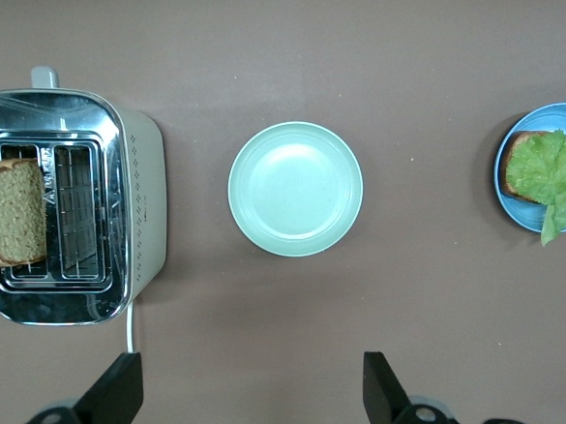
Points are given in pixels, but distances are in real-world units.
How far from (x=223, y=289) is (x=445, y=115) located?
0.437 metres

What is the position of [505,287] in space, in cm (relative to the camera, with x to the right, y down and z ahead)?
(37.0, 12.7, 62.3)

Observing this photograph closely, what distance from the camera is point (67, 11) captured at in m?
0.523

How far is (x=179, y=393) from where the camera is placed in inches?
24.00

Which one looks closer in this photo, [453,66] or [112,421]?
[112,421]

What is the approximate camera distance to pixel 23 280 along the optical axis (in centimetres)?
38.7

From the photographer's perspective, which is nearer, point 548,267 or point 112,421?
point 112,421

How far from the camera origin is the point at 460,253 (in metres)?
0.609

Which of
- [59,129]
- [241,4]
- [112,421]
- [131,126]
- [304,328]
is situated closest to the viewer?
[112,421]

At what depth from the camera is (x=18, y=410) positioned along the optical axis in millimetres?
595

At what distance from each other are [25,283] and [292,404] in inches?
17.70

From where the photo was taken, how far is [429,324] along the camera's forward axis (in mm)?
622

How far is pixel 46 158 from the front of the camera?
373mm

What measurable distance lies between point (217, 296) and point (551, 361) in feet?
1.920

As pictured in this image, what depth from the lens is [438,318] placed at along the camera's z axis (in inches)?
24.49

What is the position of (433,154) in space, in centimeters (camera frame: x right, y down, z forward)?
(23.4, -8.9, 58.5)

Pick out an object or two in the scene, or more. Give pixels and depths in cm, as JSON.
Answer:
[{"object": "blue plate", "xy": [545, 111], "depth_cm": 57.8}, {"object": "pale green plate", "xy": [295, 190], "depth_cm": 57.2}]

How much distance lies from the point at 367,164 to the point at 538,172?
0.256 m
